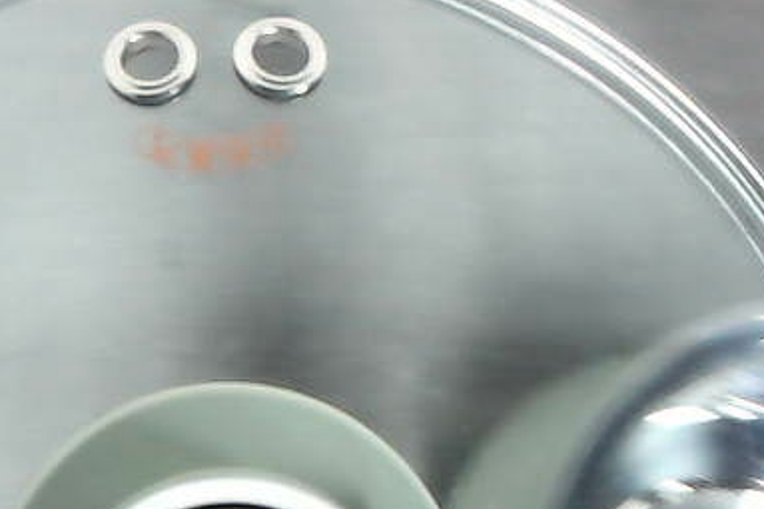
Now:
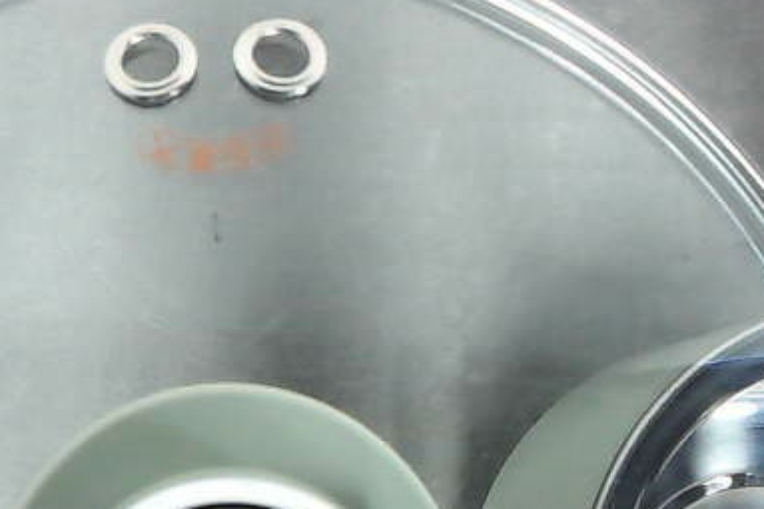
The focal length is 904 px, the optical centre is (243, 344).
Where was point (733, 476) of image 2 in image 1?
[686, 480]
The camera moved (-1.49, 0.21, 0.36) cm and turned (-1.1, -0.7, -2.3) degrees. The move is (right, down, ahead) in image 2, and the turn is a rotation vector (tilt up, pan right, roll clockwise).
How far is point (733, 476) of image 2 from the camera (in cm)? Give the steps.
Same point in image 1: (686, 480)
Lens distortion: small
Corrected for the turn = (686, 480) rotated by (1.1, 0.7, 2.3) degrees = (693, 481)
Parallax in x = 693 - 733 = -40 px
Pixels from centre = 693 - 243 = 450 px
Depth = (focal length * move right - pixels from centre * move ahead) / parallax = (904 * (-1.49) - 450 * 0.36) / (-40) = (-1346.96 - 162) / (-40) = -1508.96 / (-40) = 37.7 cm
